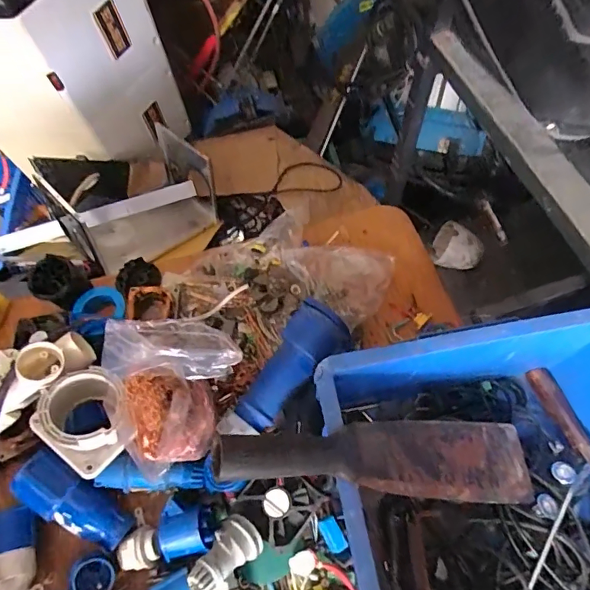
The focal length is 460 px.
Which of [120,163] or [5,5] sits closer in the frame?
[5,5]

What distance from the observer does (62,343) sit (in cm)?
56.5

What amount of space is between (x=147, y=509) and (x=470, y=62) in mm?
778

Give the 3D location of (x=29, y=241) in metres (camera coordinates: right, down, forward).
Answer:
(-0.611, -0.124, 1.055)

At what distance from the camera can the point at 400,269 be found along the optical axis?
0.767 metres

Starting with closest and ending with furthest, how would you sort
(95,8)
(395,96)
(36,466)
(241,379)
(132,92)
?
(36,466), (241,379), (95,8), (132,92), (395,96)

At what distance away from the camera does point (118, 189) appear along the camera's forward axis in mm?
1183

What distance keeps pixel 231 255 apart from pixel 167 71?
60.5 cm

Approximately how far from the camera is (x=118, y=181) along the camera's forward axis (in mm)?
1162

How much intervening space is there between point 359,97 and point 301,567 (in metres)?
1.197

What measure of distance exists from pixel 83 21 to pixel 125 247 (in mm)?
448

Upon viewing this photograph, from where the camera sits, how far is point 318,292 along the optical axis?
70.7 centimetres

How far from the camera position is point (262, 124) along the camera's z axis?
1290 millimetres

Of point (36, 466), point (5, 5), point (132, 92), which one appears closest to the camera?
point (36, 466)

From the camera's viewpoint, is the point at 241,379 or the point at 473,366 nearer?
the point at 473,366

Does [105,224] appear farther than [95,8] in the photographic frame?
Yes

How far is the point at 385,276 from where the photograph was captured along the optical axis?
2.344 ft

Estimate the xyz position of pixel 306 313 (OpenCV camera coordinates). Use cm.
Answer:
(1.5, 2.3, 59.6)

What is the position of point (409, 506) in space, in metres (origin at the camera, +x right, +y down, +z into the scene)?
(0.141, 0.259, 0.561)

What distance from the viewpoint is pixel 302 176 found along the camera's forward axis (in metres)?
1.187

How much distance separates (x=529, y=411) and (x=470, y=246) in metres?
0.645

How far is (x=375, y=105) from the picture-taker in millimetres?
1334

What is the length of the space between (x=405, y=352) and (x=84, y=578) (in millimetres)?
445
